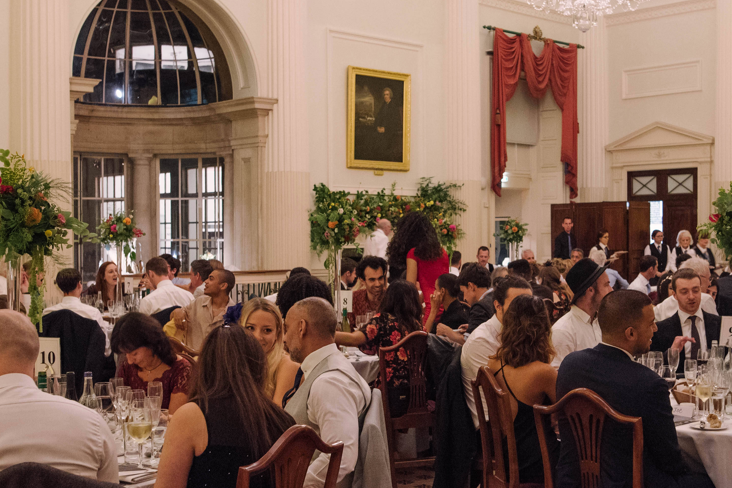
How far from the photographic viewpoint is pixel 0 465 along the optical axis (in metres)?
2.70

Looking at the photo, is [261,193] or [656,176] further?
[656,176]

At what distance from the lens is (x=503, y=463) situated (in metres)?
4.68

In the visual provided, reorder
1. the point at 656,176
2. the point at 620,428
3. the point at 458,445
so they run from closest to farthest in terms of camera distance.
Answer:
the point at 620,428 → the point at 458,445 → the point at 656,176

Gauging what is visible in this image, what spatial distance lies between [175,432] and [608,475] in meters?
1.76

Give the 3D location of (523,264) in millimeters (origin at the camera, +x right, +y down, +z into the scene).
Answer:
(1619, 215, 9904)

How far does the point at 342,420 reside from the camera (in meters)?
3.61

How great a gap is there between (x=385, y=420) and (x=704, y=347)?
220 cm

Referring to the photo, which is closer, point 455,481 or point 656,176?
point 455,481

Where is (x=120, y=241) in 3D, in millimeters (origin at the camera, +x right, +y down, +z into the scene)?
(-2412, -26, 9898)

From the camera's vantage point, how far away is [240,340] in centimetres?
315

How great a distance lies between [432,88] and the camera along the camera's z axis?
15.0m

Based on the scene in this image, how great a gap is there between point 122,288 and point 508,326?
6.34m

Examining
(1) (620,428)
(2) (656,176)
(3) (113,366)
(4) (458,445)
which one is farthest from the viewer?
(2) (656,176)

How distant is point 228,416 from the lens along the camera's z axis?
3097mm

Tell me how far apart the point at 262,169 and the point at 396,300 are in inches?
294

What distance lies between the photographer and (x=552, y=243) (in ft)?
53.8

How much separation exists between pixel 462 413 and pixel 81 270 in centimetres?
1014

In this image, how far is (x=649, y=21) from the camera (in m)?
16.4

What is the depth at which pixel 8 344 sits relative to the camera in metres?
2.85

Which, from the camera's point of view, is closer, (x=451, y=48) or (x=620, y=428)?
(x=620, y=428)

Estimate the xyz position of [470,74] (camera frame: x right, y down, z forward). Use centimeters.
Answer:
(163, -262, 1504)

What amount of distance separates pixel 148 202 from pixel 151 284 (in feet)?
21.7
